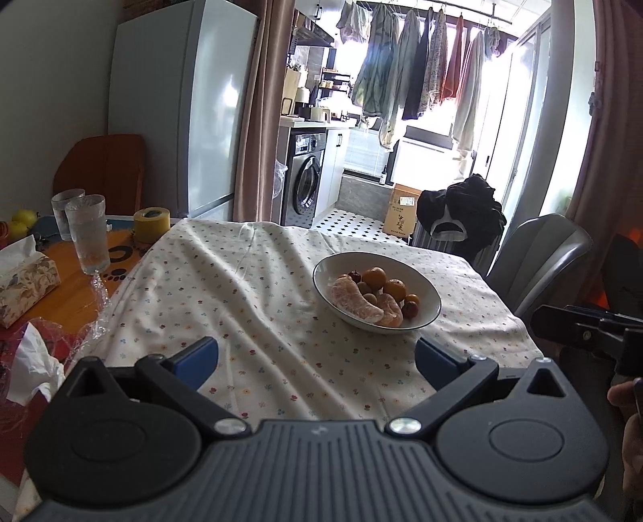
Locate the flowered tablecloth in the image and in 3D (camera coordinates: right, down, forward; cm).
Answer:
(249, 305), at (-9.4, 5.3, 40.6)

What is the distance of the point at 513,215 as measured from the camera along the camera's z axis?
1240 mm

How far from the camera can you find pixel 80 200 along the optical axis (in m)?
0.376

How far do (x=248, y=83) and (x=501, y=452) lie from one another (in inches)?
54.57

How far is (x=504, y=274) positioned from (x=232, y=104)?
4.469 feet

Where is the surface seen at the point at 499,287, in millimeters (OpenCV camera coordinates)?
(800, 85, 1138)

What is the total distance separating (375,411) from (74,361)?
1.166ft

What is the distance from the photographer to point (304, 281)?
1.623 feet

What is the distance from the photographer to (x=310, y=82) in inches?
100.86

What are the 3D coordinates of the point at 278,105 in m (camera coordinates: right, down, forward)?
(-0.183, -0.770, 1.264)

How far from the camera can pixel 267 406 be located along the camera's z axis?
0.286m

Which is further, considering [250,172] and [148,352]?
[250,172]

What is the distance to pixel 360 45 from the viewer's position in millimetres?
1873

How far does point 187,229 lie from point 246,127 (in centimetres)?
80.7

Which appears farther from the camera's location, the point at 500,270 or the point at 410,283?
the point at 500,270

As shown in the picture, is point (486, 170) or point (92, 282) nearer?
point (92, 282)

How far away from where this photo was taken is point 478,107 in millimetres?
1684

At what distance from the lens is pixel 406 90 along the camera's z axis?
1.832m
